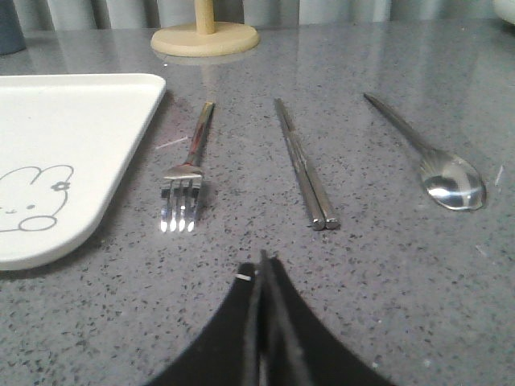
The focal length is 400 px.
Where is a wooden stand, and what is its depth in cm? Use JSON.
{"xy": [208, 38], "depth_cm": 53.5}
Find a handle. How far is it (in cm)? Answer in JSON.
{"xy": [199, 138], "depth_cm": 30.6}
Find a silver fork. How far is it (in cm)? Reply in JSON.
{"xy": [181, 190], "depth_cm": 24.2}
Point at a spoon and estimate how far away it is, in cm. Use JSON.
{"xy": [451, 180], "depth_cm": 24.5}
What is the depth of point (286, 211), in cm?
23.3
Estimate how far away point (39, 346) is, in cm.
16.2
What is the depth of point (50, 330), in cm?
16.8
